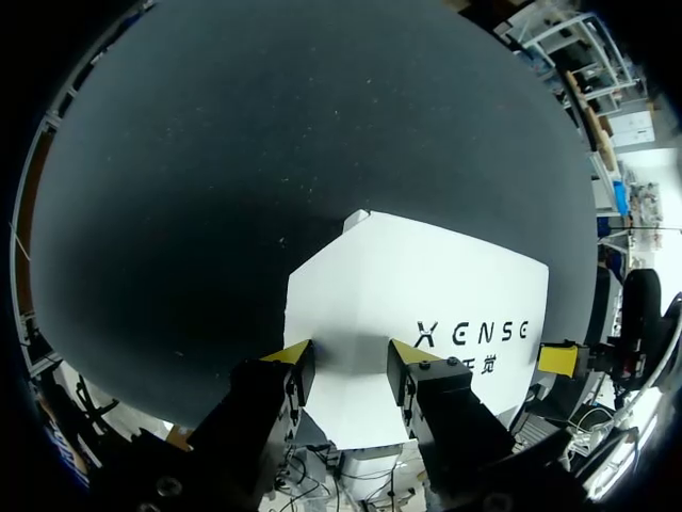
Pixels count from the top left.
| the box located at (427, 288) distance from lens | 12.7 centimeters |
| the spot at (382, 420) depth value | 11.2 centimeters |
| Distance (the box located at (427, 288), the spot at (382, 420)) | 8.7 centimeters |
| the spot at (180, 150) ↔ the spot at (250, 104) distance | 6.5 centimeters |
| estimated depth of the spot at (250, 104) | 12.9 centimeters |
